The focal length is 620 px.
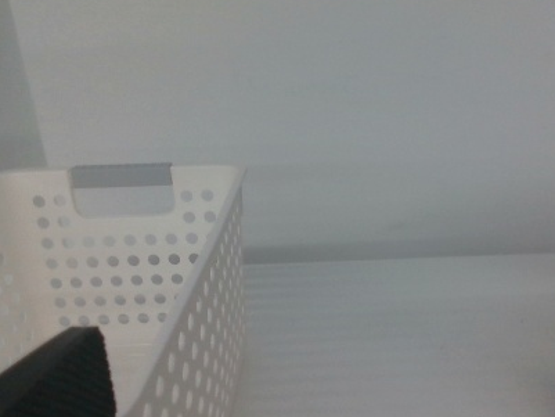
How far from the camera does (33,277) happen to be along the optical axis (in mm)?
472

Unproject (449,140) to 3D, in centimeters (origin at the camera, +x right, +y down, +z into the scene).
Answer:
(16.3, -6.5, 58.3)

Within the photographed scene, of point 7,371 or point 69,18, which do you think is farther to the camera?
point 69,18

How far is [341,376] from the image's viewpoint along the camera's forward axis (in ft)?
1.455

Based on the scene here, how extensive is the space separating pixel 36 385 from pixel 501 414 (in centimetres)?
36.5

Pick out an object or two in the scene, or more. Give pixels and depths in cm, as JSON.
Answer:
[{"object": "dustbin", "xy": [68, 302], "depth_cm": 47.6}]

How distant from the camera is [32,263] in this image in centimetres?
46.8

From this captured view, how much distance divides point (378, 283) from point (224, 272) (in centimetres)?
23.0

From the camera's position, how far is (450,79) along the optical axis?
1.823 feet

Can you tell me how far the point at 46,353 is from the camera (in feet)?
0.348

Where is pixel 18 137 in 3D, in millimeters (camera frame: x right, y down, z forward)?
(-241, -66, 616)

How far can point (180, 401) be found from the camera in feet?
0.903

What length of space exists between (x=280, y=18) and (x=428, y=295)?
0.272 meters

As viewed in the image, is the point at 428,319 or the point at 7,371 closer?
the point at 7,371

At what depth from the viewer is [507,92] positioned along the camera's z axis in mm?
557

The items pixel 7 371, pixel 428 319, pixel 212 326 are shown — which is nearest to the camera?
pixel 7 371

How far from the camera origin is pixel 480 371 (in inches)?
17.03

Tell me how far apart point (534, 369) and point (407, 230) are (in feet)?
0.732
